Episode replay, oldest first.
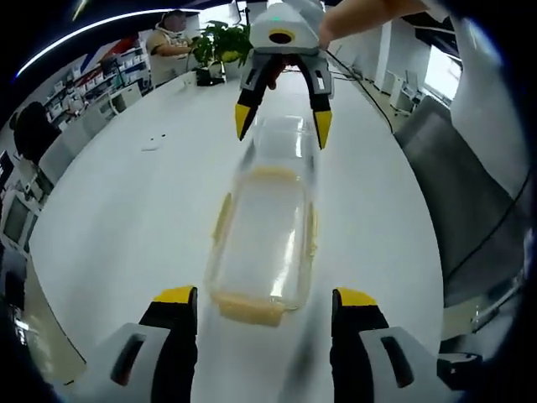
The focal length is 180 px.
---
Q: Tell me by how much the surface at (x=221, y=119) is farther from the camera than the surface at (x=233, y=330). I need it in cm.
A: Around 24 cm.
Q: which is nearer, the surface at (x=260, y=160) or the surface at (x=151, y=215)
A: The surface at (x=151, y=215).
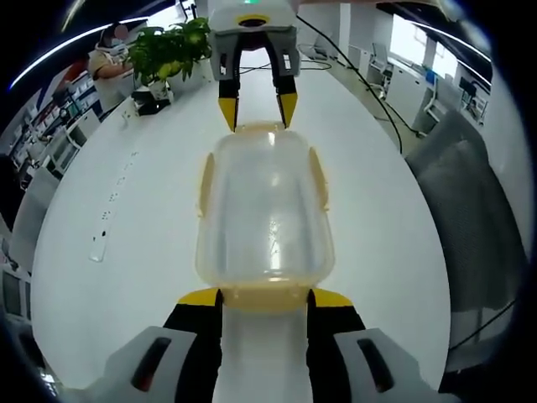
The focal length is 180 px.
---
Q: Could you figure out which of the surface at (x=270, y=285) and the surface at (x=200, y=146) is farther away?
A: The surface at (x=200, y=146).
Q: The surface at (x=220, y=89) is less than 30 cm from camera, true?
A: Yes.
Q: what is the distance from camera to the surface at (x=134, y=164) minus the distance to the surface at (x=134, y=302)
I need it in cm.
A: Around 14 cm.
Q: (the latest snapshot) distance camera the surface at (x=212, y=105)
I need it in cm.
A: Around 40 cm.
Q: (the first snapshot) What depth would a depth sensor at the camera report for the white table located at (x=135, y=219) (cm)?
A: Around 23 cm.
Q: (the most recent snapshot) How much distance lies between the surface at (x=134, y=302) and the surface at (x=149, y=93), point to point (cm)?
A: Around 69 cm.
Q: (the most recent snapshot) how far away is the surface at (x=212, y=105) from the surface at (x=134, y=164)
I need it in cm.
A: Around 25 cm.
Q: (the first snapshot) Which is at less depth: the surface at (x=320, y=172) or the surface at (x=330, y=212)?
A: The surface at (x=330, y=212).
